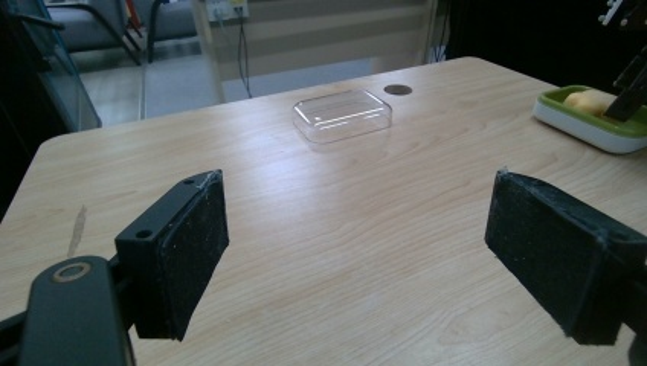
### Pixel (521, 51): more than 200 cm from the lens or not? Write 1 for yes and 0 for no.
0

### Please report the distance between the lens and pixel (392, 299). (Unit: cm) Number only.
27.0

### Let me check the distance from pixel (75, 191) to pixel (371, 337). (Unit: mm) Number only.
392

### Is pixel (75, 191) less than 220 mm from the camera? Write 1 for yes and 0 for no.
0

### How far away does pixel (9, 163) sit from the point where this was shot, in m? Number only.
0.897

